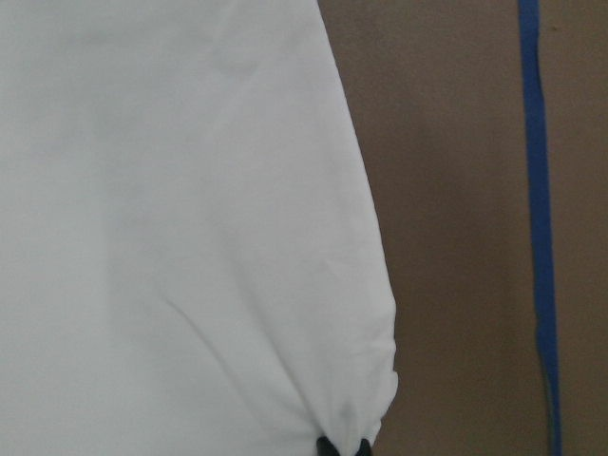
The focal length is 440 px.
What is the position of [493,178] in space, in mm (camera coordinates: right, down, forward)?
(92, -24, 215)

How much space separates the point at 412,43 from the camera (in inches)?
8.52

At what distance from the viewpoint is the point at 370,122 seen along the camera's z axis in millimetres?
217

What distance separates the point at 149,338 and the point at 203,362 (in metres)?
0.03

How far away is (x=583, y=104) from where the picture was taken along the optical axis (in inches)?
8.41

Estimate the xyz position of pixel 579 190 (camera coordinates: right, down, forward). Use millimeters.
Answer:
(134, -18, 214)

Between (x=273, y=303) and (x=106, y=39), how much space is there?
154 millimetres

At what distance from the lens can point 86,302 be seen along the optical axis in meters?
0.22

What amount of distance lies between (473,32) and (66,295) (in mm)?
240

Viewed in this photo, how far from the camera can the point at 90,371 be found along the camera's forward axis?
219 mm

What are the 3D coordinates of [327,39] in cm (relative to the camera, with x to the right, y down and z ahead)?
(1.1, -9.2, 21.6)

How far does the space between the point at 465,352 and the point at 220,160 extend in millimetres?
153

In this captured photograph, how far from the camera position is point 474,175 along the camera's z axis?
216 millimetres

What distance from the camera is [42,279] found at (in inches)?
8.65

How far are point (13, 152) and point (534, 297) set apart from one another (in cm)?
26.8

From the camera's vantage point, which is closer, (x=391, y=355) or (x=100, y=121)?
(x=391, y=355)

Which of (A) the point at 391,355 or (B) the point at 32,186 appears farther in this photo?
(B) the point at 32,186

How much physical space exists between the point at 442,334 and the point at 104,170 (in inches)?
7.34

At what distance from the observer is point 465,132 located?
21.6cm

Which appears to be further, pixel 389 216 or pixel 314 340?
pixel 389 216

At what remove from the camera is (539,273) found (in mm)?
215
